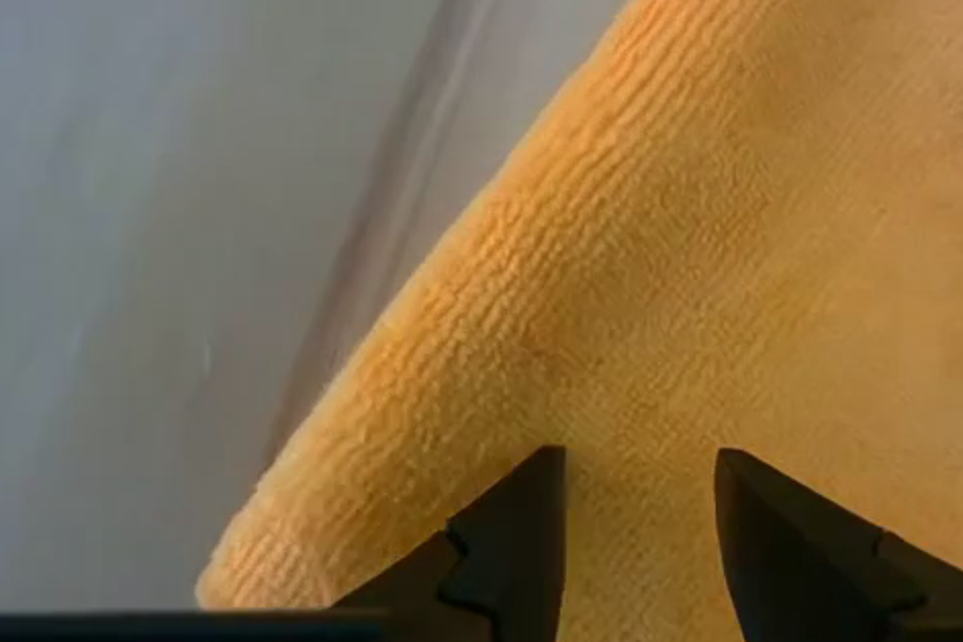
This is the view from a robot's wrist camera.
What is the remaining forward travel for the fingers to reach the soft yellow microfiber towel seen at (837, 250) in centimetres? 1.9cm
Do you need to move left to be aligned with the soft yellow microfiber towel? no
